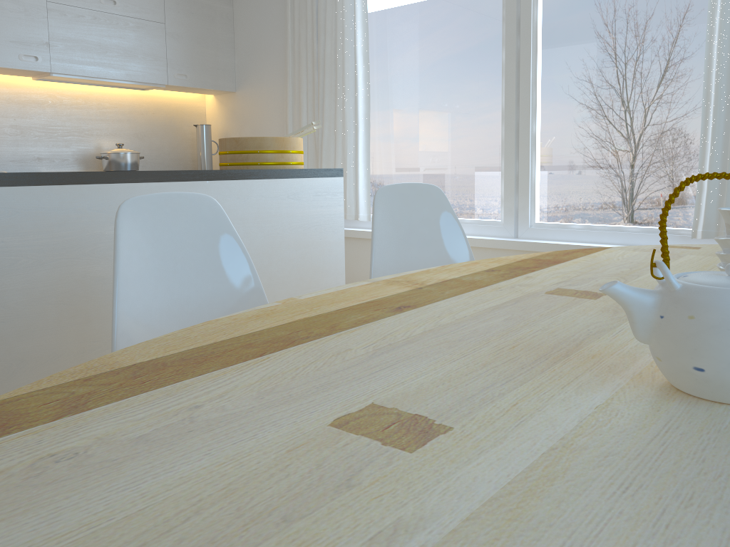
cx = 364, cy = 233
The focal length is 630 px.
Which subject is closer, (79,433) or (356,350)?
(79,433)

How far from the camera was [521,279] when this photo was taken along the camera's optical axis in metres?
1.23

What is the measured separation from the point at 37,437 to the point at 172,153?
15.2 feet

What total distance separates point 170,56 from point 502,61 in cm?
232

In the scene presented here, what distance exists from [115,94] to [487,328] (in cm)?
431

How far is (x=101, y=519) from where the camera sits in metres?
0.40

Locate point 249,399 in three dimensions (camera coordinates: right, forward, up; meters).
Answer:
(-0.11, 0.60, -0.16)

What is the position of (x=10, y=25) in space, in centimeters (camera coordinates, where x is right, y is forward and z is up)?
(-203, 361, 119)

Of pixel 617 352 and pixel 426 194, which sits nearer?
pixel 617 352

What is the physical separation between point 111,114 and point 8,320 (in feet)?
9.93

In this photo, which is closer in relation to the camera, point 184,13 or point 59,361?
point 59,361

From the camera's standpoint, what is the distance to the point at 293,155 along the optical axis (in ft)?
9.01

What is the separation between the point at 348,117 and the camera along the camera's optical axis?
4047mm

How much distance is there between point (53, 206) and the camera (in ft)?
6.18

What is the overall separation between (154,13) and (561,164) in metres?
2.88

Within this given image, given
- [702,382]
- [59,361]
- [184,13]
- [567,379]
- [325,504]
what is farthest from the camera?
[184,13]

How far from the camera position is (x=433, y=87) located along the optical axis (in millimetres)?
3840

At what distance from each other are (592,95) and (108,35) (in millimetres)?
2989

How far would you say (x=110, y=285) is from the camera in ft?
6.68

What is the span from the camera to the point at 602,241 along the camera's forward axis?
3.24m

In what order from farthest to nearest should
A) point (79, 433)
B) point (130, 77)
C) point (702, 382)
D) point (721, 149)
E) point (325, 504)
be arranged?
point (130, 77)
point (721, 149)
point (702, 382)
point (79, 433)
point (325, 504)

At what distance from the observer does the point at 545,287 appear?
1145 millimetres

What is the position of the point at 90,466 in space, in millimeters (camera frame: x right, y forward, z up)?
(-205, 473, -174)
